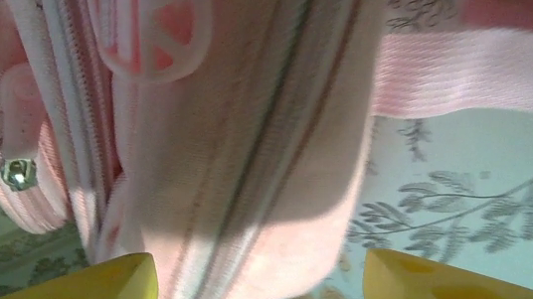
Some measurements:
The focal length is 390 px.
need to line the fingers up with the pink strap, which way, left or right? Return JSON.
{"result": "right"}
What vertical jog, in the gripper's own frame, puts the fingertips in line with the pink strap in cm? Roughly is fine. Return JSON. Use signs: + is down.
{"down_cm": -3}
